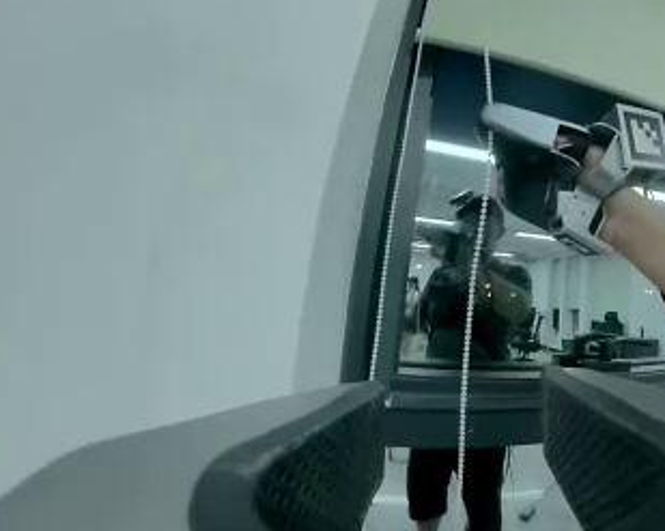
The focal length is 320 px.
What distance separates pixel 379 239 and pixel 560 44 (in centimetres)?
46.8

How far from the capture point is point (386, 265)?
1.519 ft

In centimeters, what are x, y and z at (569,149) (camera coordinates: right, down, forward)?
(20.5, -10.4, 22.3)

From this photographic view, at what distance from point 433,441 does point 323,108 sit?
1.513ft

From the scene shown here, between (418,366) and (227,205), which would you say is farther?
(418,366)

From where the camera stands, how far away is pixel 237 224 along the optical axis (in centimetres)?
19.9

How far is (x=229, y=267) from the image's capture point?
196 millimetres

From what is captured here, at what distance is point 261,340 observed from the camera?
0.190 meters

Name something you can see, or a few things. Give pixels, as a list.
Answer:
- chain (470, 323)

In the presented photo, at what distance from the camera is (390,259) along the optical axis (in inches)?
18.29

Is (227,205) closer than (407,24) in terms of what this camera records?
Yes

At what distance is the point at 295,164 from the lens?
0.659ft

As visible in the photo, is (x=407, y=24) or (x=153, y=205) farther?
(x=407, y=24)

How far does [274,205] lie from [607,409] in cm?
18.7

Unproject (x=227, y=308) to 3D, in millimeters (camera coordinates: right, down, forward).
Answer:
(-60, 24, 194)

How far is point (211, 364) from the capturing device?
0.191 meters

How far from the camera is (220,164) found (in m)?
0.204
